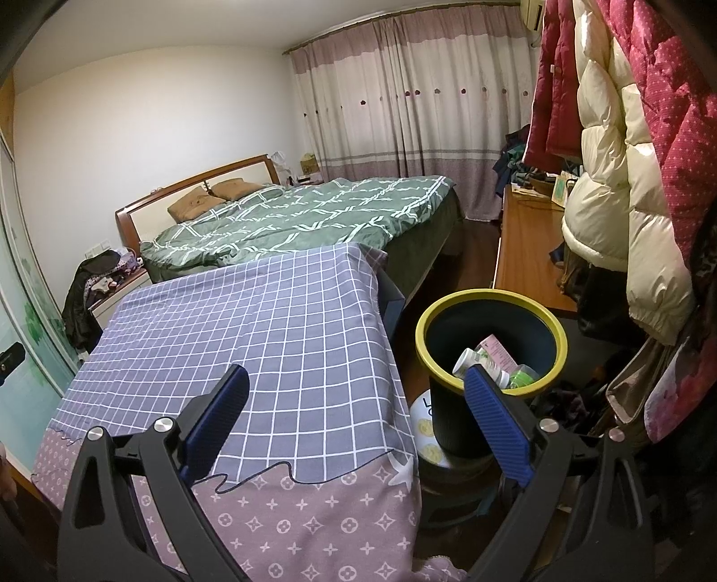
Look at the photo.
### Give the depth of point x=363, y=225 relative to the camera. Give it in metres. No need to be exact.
Roughly 1.14 metres

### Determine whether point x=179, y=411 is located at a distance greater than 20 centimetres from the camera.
Yes

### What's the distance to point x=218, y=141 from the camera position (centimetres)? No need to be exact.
Roughly 236 centimetres

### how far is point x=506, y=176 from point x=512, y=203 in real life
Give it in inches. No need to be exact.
Roughly 28 inches

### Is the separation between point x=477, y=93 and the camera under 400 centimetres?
Yes

